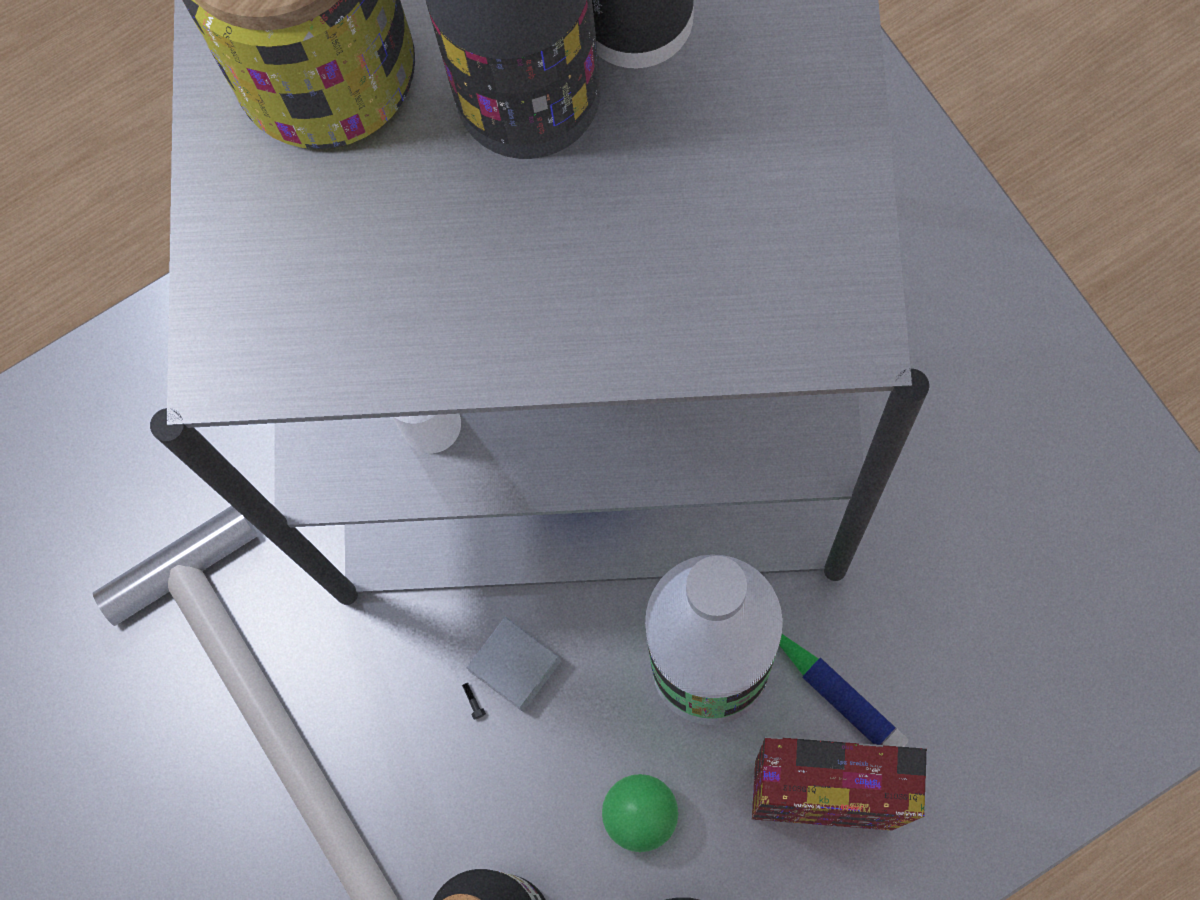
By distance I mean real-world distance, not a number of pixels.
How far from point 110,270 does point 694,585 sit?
1.468 m

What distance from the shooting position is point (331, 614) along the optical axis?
1.217 m

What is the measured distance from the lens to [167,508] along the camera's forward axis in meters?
1.241

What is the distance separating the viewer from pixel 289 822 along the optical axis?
3.888 ft

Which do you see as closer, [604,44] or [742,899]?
[604,44]

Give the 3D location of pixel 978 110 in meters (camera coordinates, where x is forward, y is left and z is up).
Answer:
(2.197, -0.453, 0.406)

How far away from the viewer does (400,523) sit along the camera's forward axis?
4.012 ft

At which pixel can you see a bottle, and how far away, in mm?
[712, 637], 964 mm

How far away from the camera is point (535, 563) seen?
3.976ft

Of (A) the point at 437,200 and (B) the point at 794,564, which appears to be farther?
(B) the point at 794,564

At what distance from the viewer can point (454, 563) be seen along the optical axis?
1.215 metres

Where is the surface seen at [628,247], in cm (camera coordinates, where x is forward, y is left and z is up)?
(81.1, -1.3, 8.9)

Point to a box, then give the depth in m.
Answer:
(839, 783), 1.010 m

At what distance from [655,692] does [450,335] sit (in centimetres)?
45.3

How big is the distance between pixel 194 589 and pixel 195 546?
0.028 metres

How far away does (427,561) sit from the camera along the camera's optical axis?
1.216 metres

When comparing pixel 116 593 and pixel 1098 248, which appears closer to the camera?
pixel 116 593

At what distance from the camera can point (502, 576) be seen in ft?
3.973

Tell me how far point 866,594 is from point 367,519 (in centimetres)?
36.6
